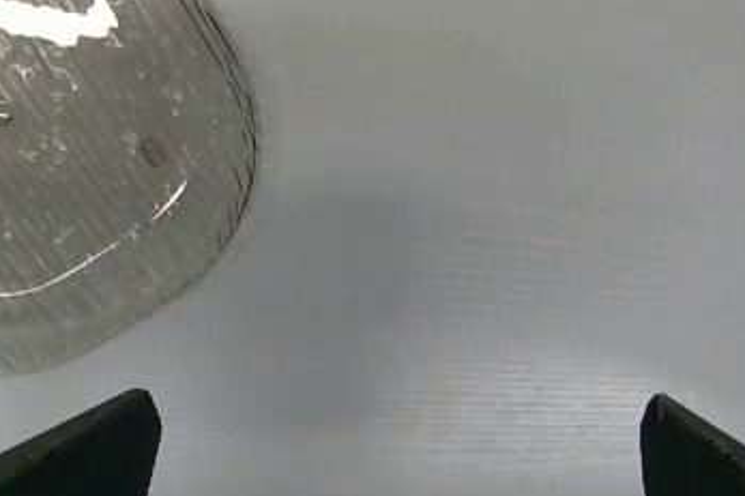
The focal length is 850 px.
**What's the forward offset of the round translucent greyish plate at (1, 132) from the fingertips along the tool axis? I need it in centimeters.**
about 12cm

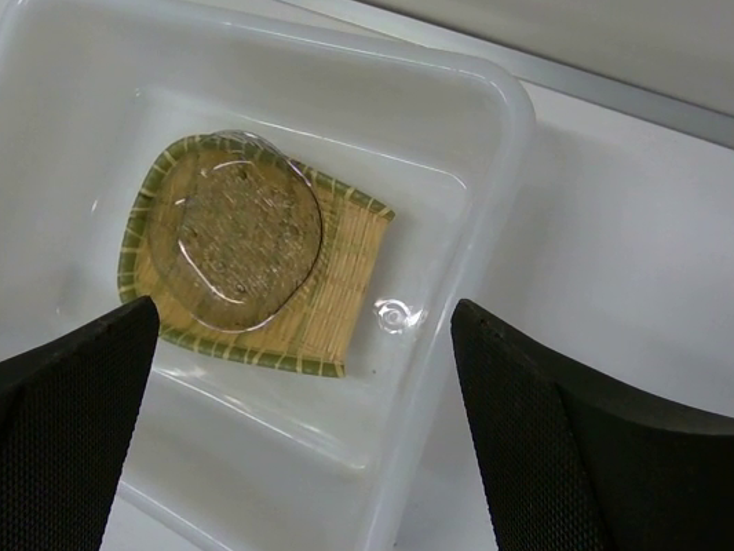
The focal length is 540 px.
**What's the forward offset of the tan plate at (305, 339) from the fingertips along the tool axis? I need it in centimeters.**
about 12cm

